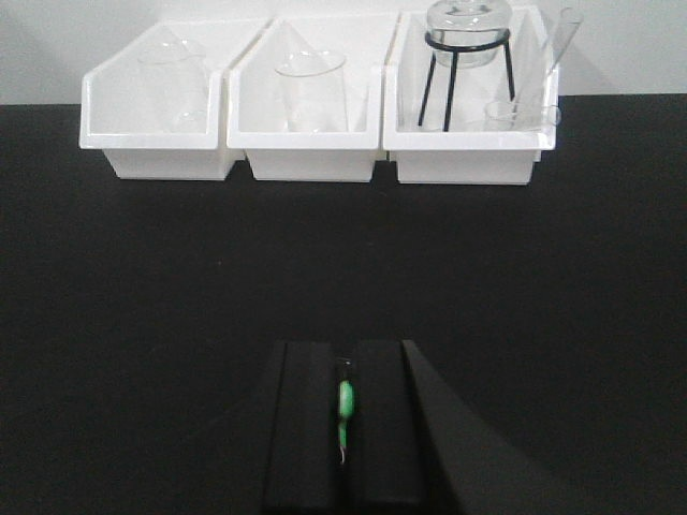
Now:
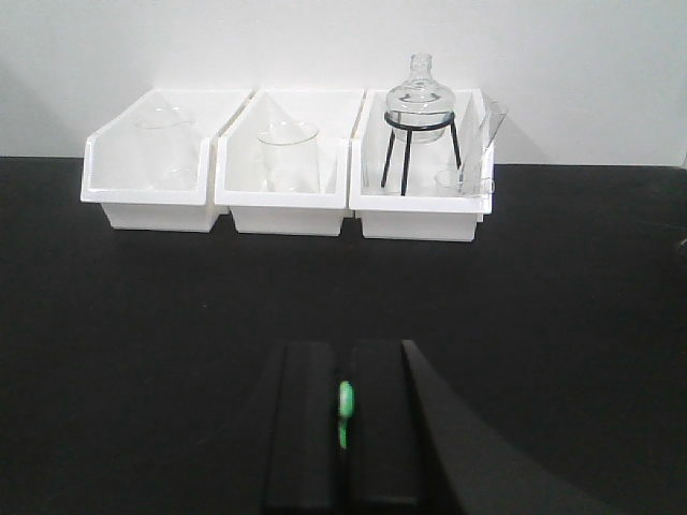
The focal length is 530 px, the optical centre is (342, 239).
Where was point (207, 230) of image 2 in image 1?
[222, 178]
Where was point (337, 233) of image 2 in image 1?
[368, 178]
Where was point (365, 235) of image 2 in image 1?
[400, 180]
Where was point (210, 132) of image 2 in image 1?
[222, 65]
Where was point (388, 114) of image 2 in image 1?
[428, 34]
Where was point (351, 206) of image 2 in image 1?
[385, 146]
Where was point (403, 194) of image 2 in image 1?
[445, 130]
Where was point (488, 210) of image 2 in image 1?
[551, 146]
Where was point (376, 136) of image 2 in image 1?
[412, 67]
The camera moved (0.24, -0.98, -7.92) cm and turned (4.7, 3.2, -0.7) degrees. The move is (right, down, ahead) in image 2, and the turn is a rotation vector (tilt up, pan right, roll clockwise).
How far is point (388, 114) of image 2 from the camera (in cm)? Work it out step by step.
Match in image 1: (428, 34)
Lens distortion: small
With the camera's turn undone = (428, 34) rotated by (-4.7, -3.2, 0.7) degrees = (398, 85)
Shift in y = 85 - 114 = -29 px
Pixels from centre = 85 - 239 = -154 px
Depth = (focal length * move down - pixels from centre * move ahead) / shift = (530 * (-0.98) - (-154) * (-7.92)) / (-29) = (-519.4 - 1219.68) / (-29) = -1739.08 / (-29) = 60.0 cm
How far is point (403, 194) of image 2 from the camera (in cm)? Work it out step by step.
Match in image 1: (445, 130)
Lens distortion: small
With the camera's turn undone = (445, 130) rotated by (-4.7, -3.2, 0.7) degrees = (414, 177)
Shift in y = 177 - 194 = -17 px
Pixels from centre = 177 - 239 = -62 px
Depth = (focal length * move down - pixels from centre * move ahead) / shift = (530 * (-0.98) - (-62) * (-7.92)) / (-17) = (-519.4 - 491.04) / (-17) = -1010.44 / (-17) = 59.4 cm
